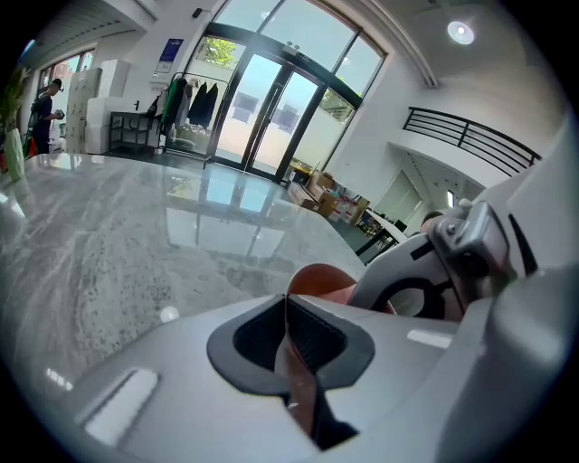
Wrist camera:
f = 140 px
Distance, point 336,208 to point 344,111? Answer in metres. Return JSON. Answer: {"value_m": 2.28}
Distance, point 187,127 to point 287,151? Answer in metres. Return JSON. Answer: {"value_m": 2.11}
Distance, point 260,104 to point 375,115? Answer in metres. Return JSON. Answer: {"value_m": 2.61}
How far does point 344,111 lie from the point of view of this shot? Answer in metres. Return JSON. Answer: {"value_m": 2.42}
